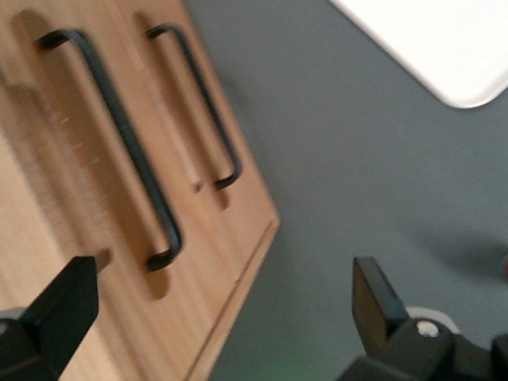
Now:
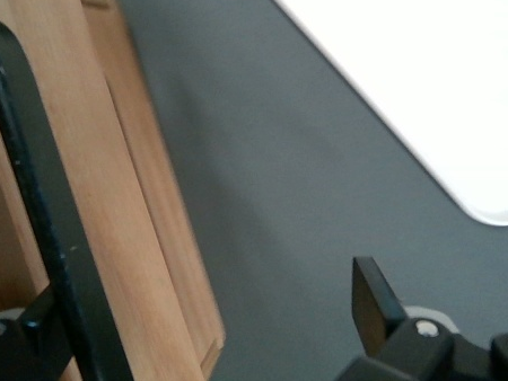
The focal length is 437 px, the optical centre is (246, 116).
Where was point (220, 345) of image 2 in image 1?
[276, 224]
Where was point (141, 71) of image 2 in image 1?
[195, 29]
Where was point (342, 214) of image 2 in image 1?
[357, 116]
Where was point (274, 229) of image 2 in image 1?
[308, 134]
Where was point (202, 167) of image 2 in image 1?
[249, 95]
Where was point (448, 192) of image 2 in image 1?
[433, 88]
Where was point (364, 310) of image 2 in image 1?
on the gripper
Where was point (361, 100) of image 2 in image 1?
[362, 28]
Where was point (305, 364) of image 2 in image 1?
[341, 232]
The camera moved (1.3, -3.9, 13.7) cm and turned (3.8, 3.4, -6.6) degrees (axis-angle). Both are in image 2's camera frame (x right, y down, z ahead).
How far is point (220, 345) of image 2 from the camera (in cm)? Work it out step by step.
Match in image 1: (276, 224)
Lens distortion: small
With the camera's turn undone = (276, 224) rotated by (-3.8, -3.4, 6.6) degrees = (236, 256)
Parallax in y = 256 - 345 = -89 px
Pixels from centre = 256 - 116 = 140 px
Depth = (focal length · move down - pixels from centre · move ahead) / parallax = (437 · (-3.9) - 140 · 13.7) / (-89) = (-1704.3 - 1918) / (-89) = -3622.3 / (-89) = 40.7 cm
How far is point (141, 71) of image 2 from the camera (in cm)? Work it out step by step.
Match in image 1: (195, 29)
Lens distortion: small
With the camera's turn undone = (195, 29) rotated by (-3.8, -3.4, 6.6) degrees = (178, 51)
Parallax in x = 178 - 141 = 37 px
Pixels from centre = 178 - 246 = -68 px
Depth = (focal length · move right - pixels from centre · move ahead) / parallax = (437 · 1.3 - (-68) · 13.7) / 37 = (568.1 - (-931.6)) / 37 = 1499.7 / 37 = 40.5 cm
